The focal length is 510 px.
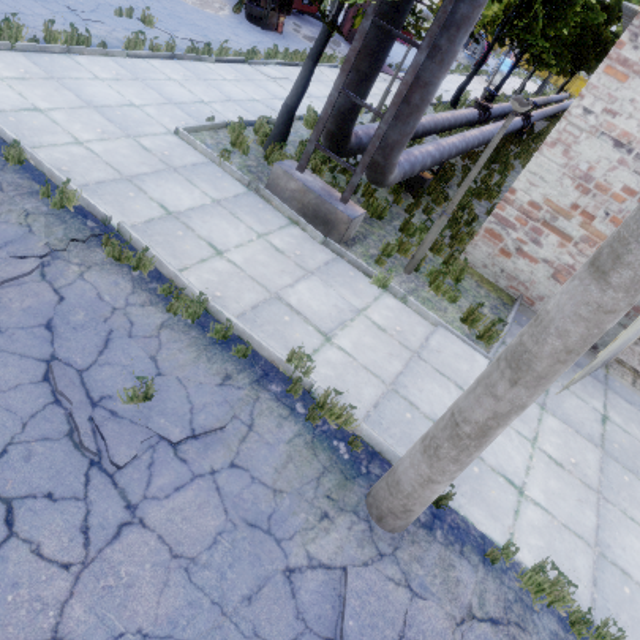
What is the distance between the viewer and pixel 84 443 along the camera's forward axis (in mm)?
4262

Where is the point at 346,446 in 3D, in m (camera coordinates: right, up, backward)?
(0.29, -1.37, -5.59)

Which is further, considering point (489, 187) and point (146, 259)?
point (489, 187)

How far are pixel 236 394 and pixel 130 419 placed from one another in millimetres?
1148

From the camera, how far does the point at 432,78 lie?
7.73m

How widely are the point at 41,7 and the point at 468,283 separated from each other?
11346 millimetres

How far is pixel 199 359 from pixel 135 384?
813 millimetres

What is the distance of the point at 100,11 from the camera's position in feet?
41.3

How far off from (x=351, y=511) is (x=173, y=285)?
3.25 meters

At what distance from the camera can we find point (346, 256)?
851 cm

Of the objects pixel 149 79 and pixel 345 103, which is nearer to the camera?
pixel 345 103

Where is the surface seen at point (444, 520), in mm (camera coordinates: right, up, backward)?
(1307, -2099, -5441)

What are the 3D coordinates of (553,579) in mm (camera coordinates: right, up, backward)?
(2274, -2515, -5088)

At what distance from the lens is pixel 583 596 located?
5512 millimetres

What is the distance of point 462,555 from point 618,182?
7057 millimetres

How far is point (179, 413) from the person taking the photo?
16.1ft

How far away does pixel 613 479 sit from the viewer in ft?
23.9

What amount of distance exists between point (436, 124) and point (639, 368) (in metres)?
8.02

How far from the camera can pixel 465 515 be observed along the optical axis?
5.61 m

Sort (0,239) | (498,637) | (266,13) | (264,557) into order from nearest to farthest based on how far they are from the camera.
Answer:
(264,557), (498,637), (0,239), (266,13)

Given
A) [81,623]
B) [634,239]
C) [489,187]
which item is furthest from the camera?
[489,187]

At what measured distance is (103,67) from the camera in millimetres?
10161

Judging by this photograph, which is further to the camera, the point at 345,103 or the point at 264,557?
the point at 345,103
